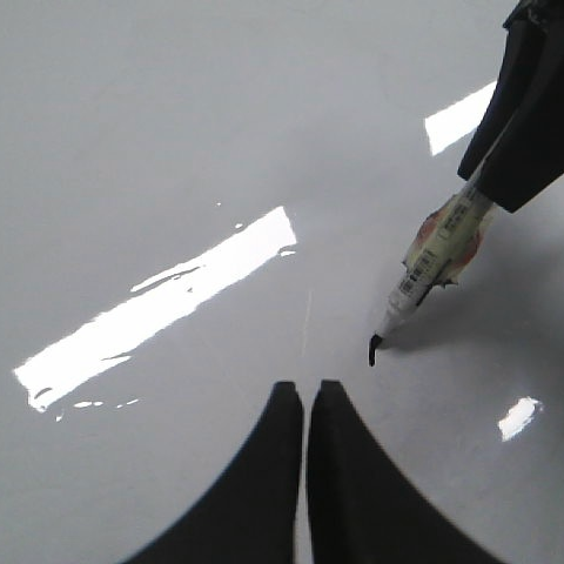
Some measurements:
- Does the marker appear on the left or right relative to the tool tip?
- right
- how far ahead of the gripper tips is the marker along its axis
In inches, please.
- approx. 5.2 inches
